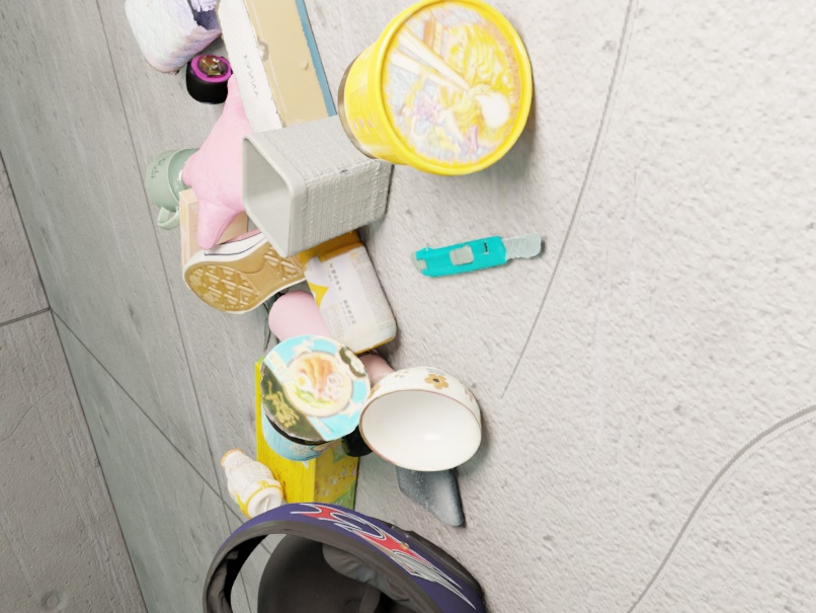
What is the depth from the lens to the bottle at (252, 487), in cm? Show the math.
Edges: (228, 450), (269, 510)
Actual size parallel to the image plane ≈ 9.8 cm
Size in pixels = √((269 - 228)² + (510 - 450)²) = 73 px
Focal length ≈ 930 px
Distance = focal length · actual size / size in pixels = 930 · 9.8 / 73 = 124.8 cm
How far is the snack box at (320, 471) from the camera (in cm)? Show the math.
Edges: (261, 359), (353, 508)
Actual size parallel to the image plane ≈ 22.8 cm
Size in pixels = √((353 - 261)² + (508 - 359)²) = 175 px
Distance = focal length · actual size / size in pixels = 930 · 22.8 / 175 = 121.2 cm
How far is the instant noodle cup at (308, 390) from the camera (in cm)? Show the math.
Edges: (311, 334), (311, 460)
Actual size parallel to the image plane ≈ 12.7 cm
Size in pixels = 460 - 334 = 126 px
Distance = focal length · actual size / size in pixels = 930 · 12.7 / 126 = 93.7 cm
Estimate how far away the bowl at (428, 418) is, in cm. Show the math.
Edges: (358, 425), (482, 425)
Actual size parallel to the image plane ≈ 11.6 cm
Size in pixels = 482 - 358 = 124 px
Distance = focal length · actual size / size in pixels = 930 · 11.6 / 124 = 87.0 cm
